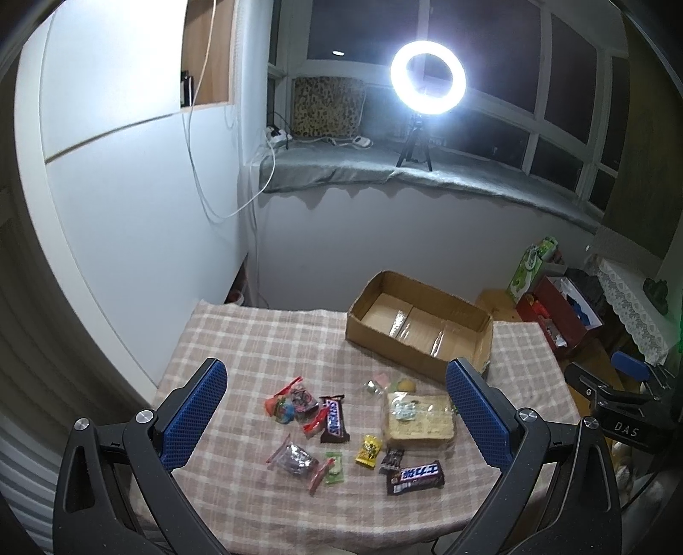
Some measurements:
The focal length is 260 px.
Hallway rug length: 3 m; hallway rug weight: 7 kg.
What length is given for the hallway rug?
The hallway rug's length is given as 3 m.
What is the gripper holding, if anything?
Nothing, it's empty.
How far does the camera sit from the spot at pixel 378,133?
120.6 cm.
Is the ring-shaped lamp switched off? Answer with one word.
No
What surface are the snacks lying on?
A table with a checked cloth.
